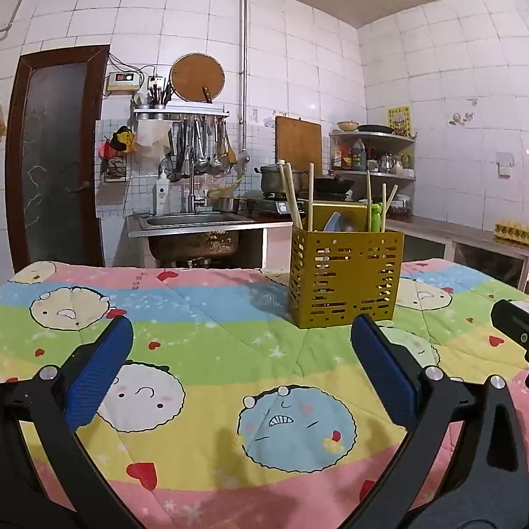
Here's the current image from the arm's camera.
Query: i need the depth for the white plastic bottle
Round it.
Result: 151cm
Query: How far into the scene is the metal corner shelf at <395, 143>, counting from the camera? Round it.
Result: 186cm
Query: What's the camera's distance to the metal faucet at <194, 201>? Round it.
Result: 160cm
